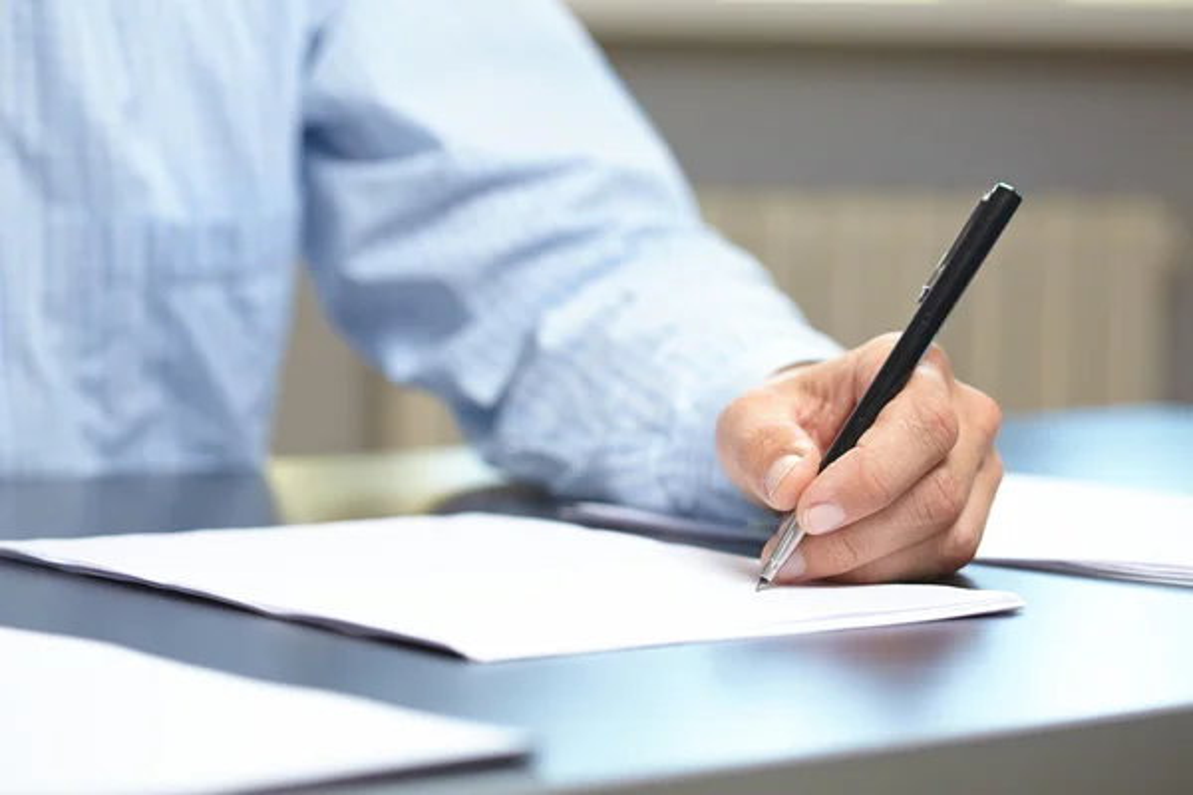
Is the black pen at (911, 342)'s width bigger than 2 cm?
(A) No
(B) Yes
A
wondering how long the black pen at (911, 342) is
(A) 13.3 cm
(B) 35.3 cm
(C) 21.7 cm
A
